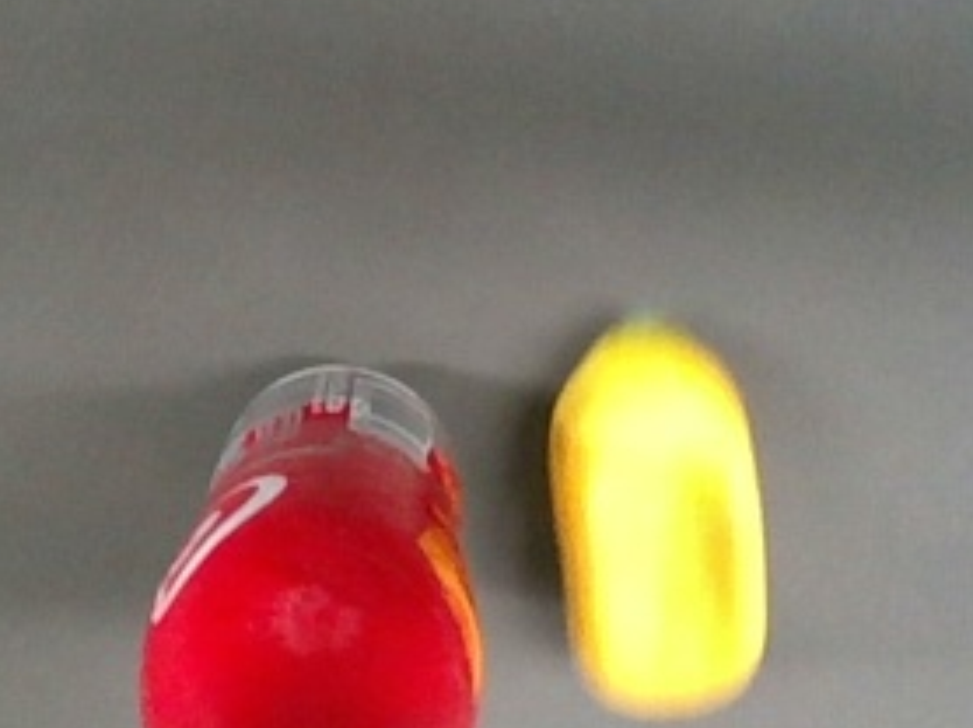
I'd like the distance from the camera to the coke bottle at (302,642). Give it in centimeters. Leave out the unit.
17.4

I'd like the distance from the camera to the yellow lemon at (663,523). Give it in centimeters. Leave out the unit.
27.9

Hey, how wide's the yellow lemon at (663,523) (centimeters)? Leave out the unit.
4.4

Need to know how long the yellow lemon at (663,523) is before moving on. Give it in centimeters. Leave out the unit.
8.7

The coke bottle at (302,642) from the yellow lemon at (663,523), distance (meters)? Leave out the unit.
0.126

